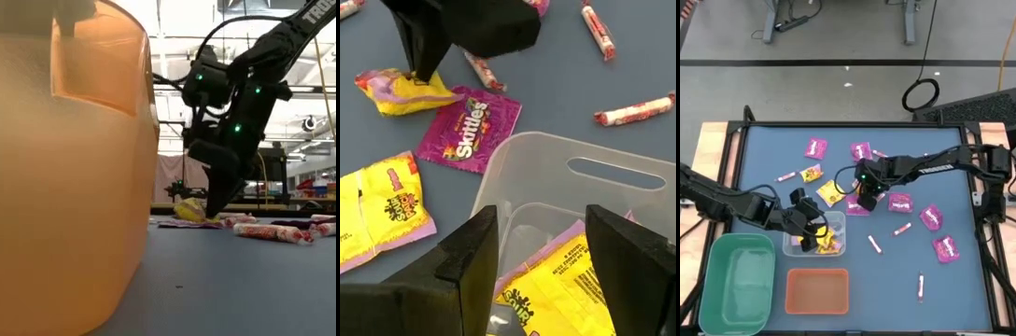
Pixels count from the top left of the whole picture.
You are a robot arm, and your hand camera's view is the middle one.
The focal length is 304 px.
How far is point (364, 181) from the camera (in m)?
0.239
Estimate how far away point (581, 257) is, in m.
0.174
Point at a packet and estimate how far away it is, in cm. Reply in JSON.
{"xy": [405, 93], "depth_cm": 25.5}
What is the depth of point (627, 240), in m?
0.076
